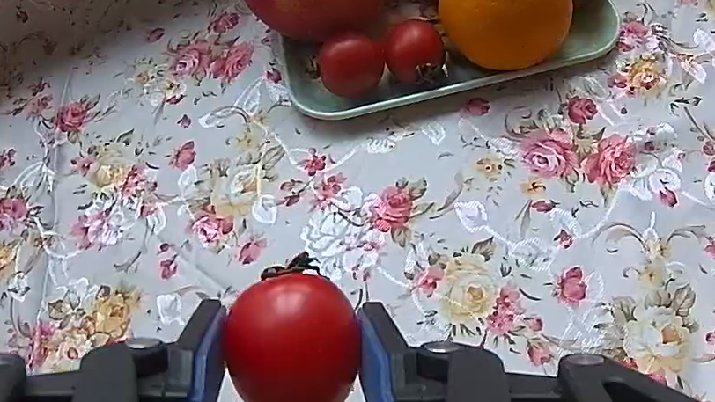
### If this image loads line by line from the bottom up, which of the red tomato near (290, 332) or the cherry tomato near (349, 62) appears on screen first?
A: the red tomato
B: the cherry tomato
A: the red tomato

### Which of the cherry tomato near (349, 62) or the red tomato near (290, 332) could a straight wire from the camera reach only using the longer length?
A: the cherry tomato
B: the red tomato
A: the cherry tomato

